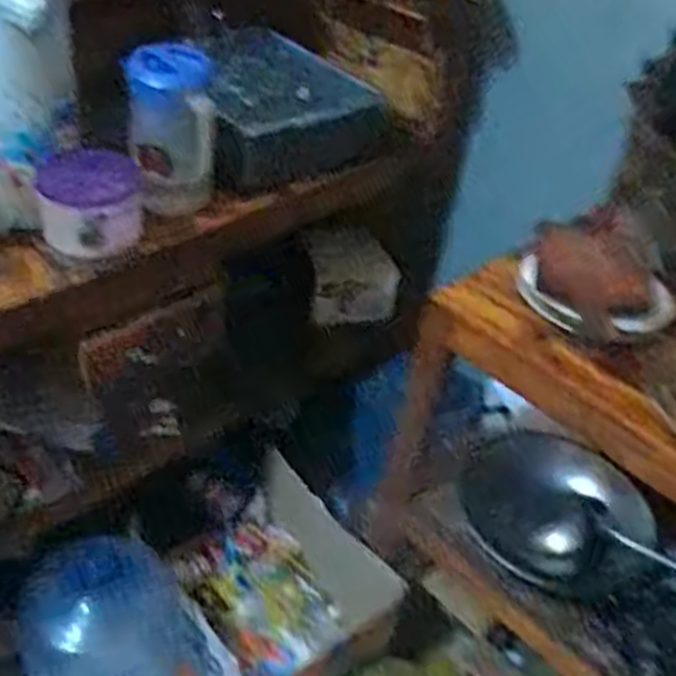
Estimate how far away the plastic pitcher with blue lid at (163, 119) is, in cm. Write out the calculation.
Edges: (165, 42), (178, 216)
Actual size ≈ 26.0 cm
Size in the image = √((178 − 165)² + (216 − 42)²) = 174 px
Focal length ≈ 810 px
Depth = focal length × actual size ÷ size in the image = 810 × 26.0 ÷ 174 = 121.0 cm
